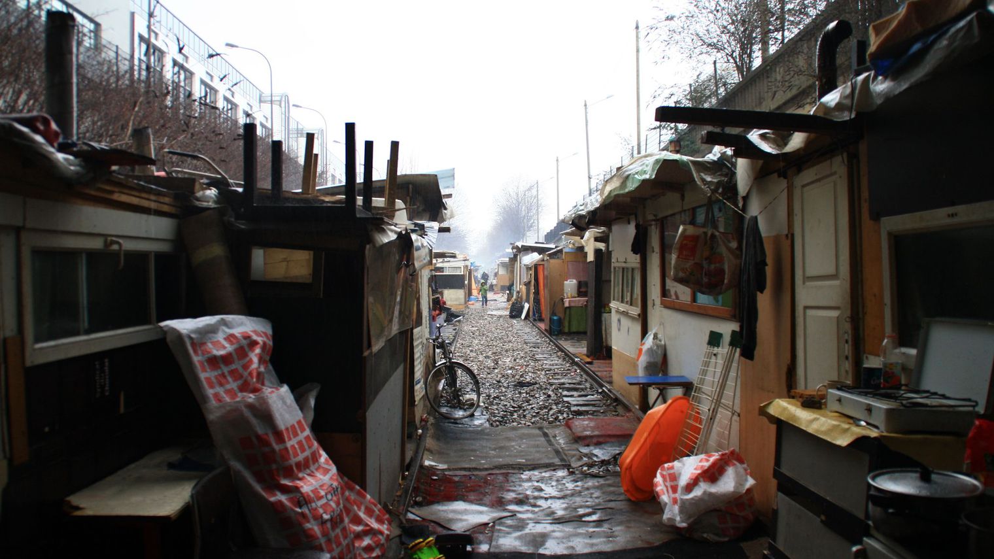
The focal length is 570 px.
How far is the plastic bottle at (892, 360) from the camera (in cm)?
377.3
